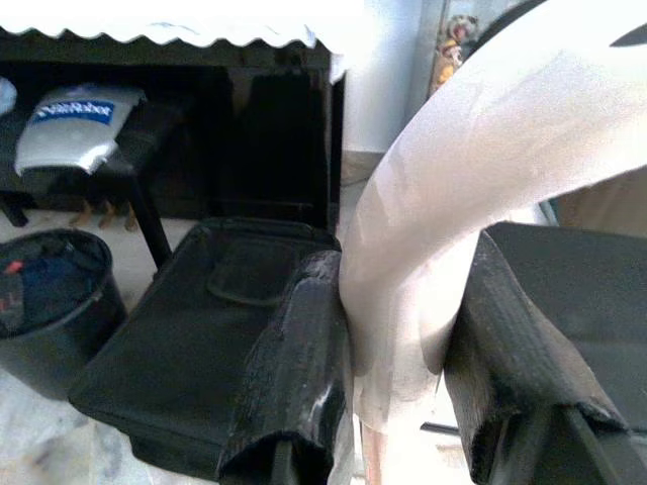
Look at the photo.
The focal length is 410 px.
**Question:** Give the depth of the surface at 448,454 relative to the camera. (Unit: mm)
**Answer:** 760

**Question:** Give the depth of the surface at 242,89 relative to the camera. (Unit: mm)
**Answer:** 850

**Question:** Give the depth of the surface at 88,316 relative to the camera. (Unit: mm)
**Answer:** 758

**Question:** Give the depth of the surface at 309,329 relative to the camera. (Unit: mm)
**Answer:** 64

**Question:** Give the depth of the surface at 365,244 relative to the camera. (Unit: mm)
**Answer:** 63

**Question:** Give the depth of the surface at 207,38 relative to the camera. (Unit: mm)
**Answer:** 603

